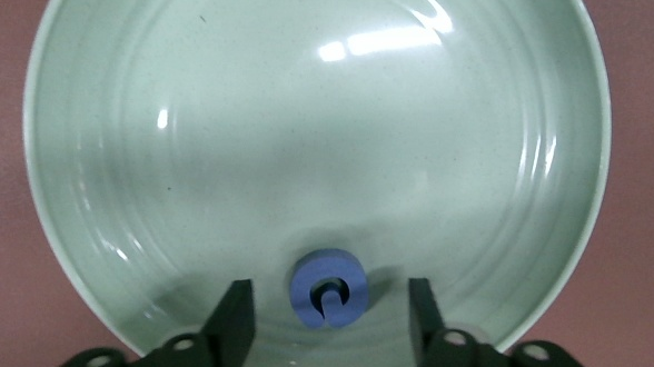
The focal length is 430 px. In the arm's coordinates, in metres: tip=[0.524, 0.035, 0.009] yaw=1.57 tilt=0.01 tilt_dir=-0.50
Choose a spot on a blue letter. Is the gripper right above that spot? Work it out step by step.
Blue letter: pixel (327, 290)
Going straight down, the gripper lands at: (330, 294)
Error right in the image ≈ -0.001 m
Error up in the image ≈ 0.001 m
Image right, in the arm's axes = (cos(yaw), sin(yaw)) = (cos(1.57), sin(1.57)) = (0.001, 1.000)
Image up, in the arm's axes = (-sin(yaw), cos(yaw)) = (-1.000, 0.001)
Move = error right × image right + error up × image up = -0.001 × (0.001, 1.000) + 0.001 × (-1.000, 0.001) = (-0.001, -0.001) m
New position = tip + move = (0.524, 0.035) + (-0.001, -0.001) = (0.523, 0.034) m
Length of the move = √((-0.001)² + (-0.001)²) = 0.001 m
Lined up (within 0.02 m)? 0.001 < 0.02, so yes
